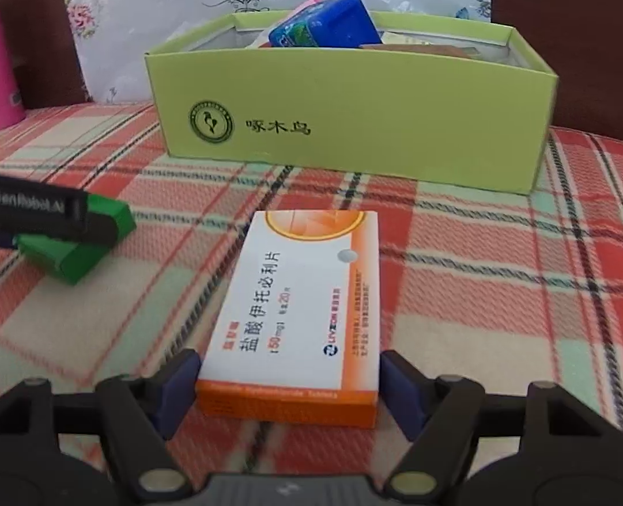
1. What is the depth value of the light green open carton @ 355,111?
26.2 centimeters
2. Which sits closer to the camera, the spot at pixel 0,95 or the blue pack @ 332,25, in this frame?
The blue pack @ 332,25
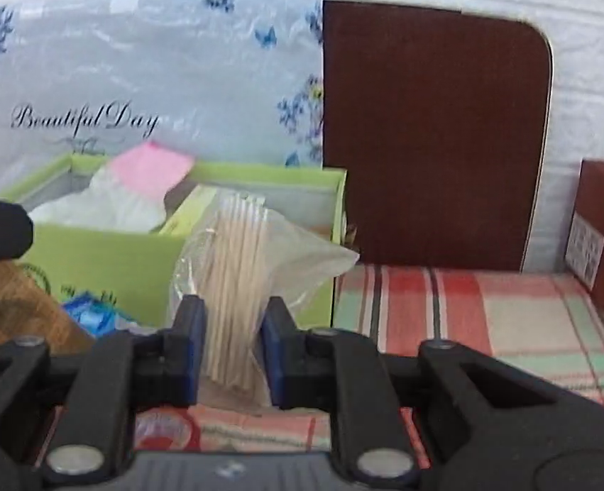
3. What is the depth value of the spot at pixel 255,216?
15.7 centimeters
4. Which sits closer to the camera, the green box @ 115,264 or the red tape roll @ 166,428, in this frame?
The red tape roll
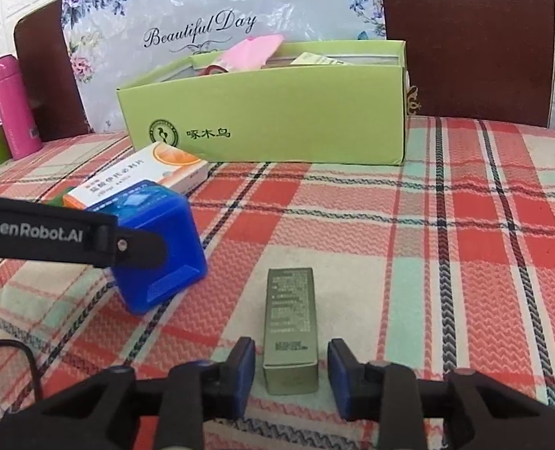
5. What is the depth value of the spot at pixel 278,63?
41.7 centimeters
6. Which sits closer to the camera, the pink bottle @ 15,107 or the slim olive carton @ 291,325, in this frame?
The slim olive carton
